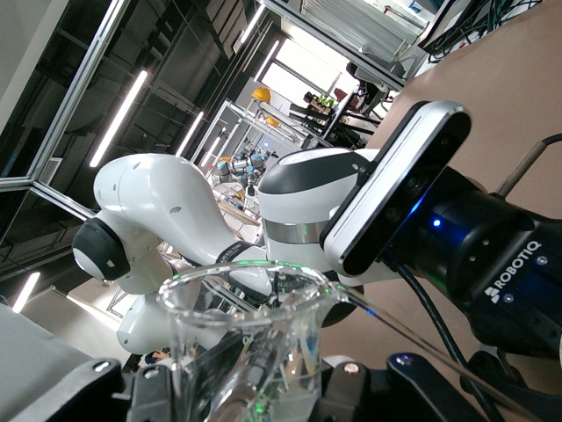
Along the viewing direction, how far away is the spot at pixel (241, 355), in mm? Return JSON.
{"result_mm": 112}
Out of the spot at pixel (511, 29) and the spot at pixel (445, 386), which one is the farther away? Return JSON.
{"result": "spot at pixel (511, 29)"}
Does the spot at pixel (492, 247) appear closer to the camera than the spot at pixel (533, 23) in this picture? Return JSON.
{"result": true}
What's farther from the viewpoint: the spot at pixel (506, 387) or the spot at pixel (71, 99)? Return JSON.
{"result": "spot at pixel (71, 99)"}
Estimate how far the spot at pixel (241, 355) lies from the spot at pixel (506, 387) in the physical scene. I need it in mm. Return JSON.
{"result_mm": 150}
